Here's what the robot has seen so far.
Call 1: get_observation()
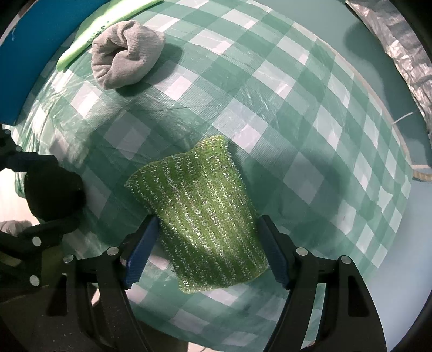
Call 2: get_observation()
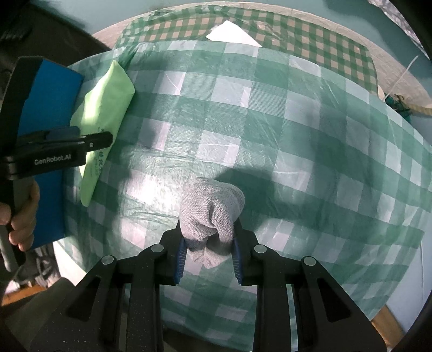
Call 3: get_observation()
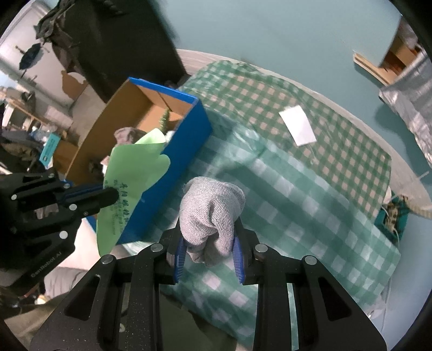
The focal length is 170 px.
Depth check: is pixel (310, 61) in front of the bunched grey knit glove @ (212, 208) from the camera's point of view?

no

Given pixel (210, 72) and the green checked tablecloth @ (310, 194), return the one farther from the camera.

pixel (210, 72)

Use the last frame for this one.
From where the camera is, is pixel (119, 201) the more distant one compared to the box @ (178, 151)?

no

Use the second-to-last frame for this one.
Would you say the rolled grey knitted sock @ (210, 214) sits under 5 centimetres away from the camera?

no

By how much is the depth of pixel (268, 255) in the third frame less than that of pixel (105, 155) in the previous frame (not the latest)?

10.2 centimetres

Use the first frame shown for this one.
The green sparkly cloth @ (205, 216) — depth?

10.3 centimetres

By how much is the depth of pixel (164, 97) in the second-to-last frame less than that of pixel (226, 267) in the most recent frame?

12.9 centimetres

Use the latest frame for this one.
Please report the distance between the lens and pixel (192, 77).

85.6 centimetres

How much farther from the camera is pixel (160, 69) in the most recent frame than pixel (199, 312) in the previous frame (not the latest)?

74.7 centimetres

